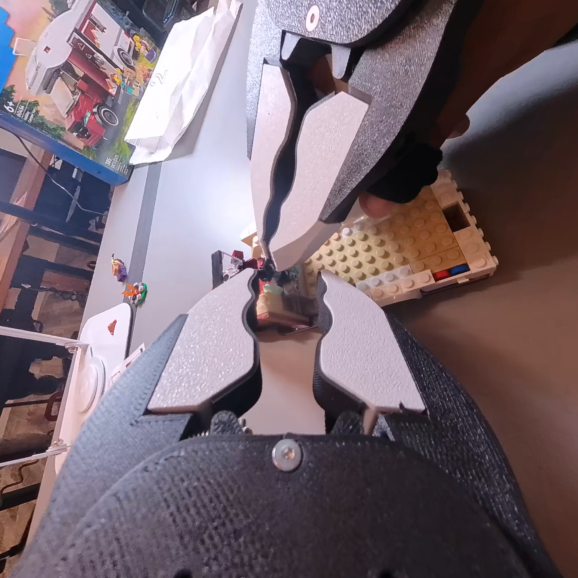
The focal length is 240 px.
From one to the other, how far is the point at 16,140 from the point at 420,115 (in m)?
2.81

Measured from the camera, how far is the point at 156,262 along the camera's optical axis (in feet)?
1.11

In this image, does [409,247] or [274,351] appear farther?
[274,351]

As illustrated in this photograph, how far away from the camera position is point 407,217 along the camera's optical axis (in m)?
0.14

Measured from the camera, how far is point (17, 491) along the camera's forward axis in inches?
49.19

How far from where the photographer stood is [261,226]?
5.26 inches

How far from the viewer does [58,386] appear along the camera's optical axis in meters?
1.79

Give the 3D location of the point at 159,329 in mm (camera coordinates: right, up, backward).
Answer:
(-157, -49, -294)

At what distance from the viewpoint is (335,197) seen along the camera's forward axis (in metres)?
0.09

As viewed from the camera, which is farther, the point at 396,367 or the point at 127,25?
the point at 127,25

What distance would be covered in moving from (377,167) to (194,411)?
3.54 inches

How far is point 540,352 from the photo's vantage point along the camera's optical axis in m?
0.11

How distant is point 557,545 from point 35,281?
1.75m

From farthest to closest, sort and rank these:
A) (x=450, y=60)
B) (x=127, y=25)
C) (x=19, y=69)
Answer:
1. (x=127, y=25)
2. (x=19, y=69)
3. (x=450, y=60)

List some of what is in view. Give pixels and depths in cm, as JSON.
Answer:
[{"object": "white paper bag", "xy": [184, 84], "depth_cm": 36.6}]

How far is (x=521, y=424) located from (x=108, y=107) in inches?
25.99

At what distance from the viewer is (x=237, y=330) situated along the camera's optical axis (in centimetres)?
8.6

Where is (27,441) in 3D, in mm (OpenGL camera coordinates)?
(-1510, -880, -1402)
